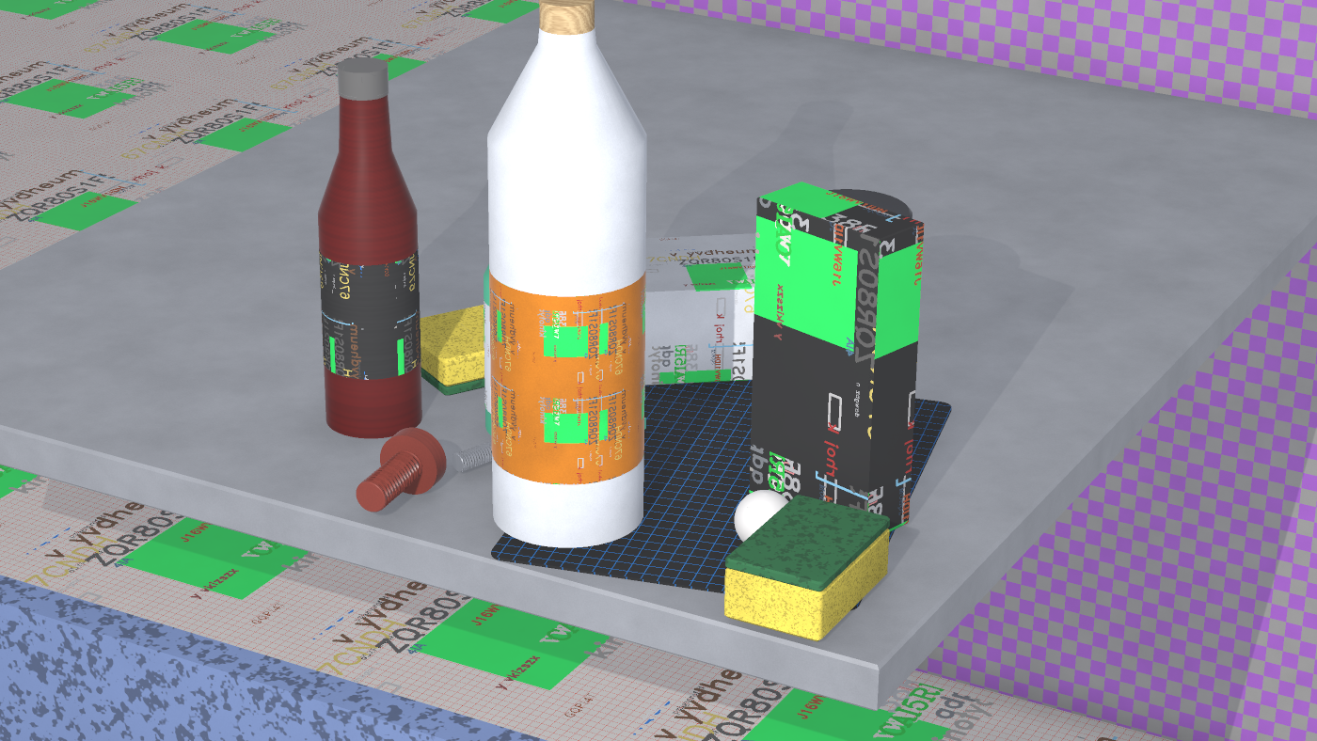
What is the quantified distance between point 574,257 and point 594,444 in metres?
0.12

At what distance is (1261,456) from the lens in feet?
8.11

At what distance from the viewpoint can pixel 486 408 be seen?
1.77 meters

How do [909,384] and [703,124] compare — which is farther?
[703,124]

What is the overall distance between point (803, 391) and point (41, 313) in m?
0.59

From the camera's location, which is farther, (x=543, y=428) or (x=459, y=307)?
(x=459, y=307)

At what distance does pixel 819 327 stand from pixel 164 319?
530mm

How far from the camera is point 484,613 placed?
282.3 cm

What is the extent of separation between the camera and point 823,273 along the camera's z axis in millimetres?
1605

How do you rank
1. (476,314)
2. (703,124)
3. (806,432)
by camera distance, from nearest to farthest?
(806,432)
(476,314)
(703,124)

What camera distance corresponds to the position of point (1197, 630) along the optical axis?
2.56m

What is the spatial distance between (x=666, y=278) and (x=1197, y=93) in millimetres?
723

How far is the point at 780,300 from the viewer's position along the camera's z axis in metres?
1.64

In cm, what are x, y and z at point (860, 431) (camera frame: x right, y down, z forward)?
(11.4, 3.4, 162.0)

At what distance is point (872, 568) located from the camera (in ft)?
5.20

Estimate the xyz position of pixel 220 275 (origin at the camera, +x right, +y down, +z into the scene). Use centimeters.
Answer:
(-30.6, -6.6, 200.8)

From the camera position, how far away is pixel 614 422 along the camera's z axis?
161.4 centimetres
